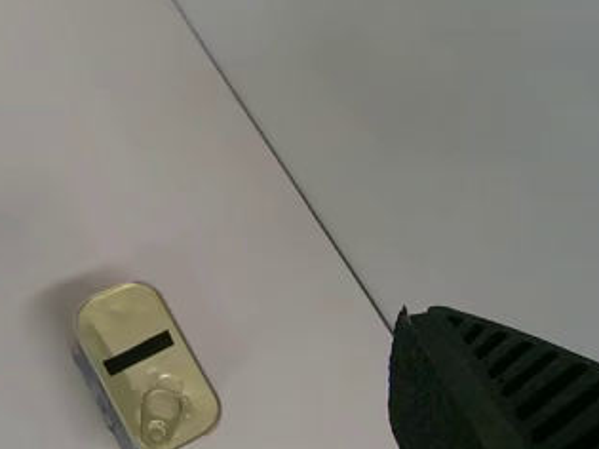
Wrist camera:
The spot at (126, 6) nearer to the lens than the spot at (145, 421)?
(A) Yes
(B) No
(B)

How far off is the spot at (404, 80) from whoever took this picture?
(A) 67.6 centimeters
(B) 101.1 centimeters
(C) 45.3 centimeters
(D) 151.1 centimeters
(C)

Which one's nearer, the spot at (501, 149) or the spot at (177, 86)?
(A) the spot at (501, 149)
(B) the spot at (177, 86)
(A)

